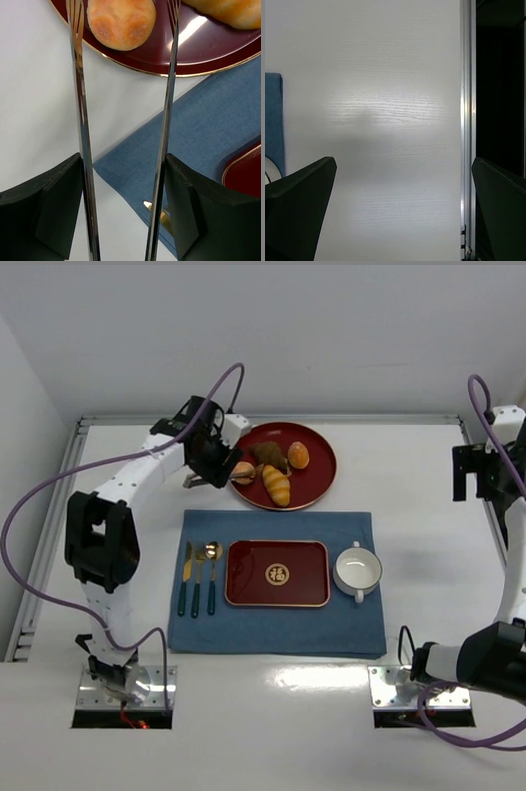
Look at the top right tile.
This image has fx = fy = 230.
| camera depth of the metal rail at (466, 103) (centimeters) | 43.8 |
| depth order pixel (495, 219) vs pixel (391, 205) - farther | pixel (391, 205) |
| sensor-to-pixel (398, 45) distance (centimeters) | 39.6 |
